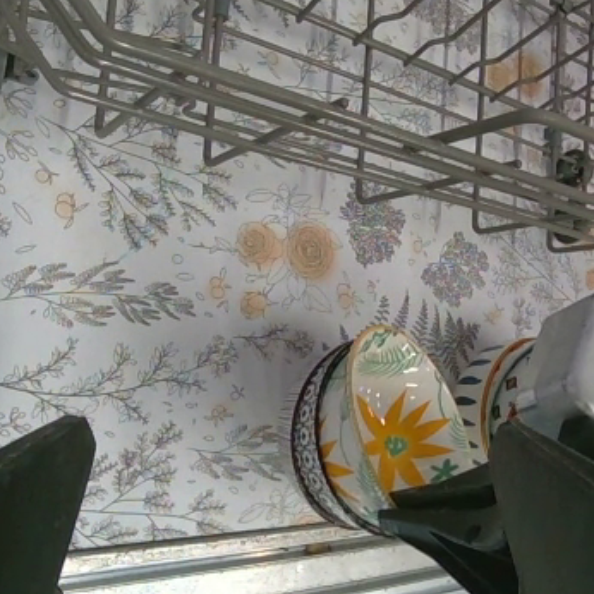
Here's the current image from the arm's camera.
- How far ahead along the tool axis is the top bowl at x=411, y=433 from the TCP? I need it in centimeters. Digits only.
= 13.0
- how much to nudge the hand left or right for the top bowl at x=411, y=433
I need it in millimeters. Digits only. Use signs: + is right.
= 70
